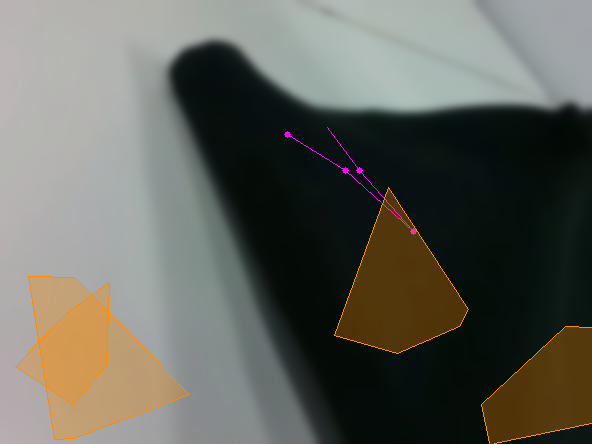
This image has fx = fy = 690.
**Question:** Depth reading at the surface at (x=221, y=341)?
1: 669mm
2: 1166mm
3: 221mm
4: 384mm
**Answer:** 3

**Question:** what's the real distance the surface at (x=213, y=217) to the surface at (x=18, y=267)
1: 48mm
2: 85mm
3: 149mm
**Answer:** 2

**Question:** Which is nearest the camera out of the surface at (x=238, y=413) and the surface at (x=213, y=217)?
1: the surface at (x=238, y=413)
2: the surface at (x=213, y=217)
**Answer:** 1

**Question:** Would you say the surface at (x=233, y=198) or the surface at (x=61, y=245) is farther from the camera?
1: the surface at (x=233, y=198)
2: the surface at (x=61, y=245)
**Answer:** 1

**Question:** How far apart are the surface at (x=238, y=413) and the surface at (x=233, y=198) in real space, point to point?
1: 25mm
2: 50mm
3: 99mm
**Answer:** 3

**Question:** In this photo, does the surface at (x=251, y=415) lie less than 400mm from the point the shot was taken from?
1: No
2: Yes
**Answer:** 2

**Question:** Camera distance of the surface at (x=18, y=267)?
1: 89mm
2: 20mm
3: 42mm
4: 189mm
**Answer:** 4

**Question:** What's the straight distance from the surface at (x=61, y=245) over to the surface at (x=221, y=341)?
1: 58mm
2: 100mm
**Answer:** 1

